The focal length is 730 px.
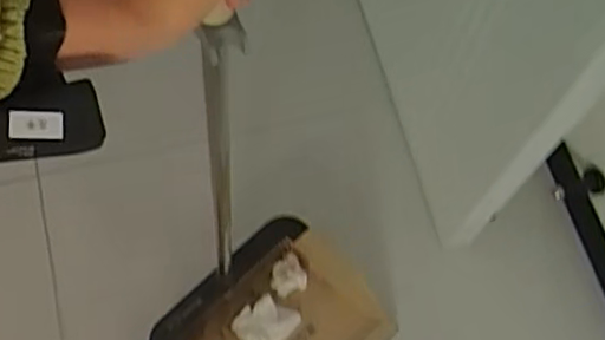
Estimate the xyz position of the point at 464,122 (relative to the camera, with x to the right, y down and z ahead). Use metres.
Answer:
(0.222, -0.065, 1.000)

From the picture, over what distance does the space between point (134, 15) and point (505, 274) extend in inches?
40.35

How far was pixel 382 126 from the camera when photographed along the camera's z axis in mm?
1211

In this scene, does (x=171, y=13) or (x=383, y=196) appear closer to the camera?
(x=171, y=13)

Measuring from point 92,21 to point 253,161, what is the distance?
2.699 ft

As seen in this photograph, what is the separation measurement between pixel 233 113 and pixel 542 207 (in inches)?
21.35

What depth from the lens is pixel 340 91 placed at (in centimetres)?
117.6

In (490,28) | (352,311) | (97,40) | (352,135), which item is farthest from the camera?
(352,135)

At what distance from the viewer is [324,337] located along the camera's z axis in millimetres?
1056

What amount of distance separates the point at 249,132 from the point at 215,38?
71.8cm

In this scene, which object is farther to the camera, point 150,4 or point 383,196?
point 383,196

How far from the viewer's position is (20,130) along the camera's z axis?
337 mm

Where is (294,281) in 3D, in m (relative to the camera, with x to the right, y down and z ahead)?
(-0.011, 0.165, 1.082)

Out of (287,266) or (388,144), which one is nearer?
(287,266)

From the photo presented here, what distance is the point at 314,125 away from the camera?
3.898 feet

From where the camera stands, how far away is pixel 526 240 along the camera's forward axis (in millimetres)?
1257

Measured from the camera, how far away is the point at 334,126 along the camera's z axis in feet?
3.917

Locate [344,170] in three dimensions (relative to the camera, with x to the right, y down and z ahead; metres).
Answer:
(0.070, 0.001, 1.217)

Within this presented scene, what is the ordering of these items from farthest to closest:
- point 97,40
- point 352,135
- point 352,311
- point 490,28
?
point 352,135
point 352,311
point 490,28
point 97,40

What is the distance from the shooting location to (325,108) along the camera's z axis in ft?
3.880

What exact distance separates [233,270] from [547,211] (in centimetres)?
55.5

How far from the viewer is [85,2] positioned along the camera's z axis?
36.0 centimetres

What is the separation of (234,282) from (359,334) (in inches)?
7.77
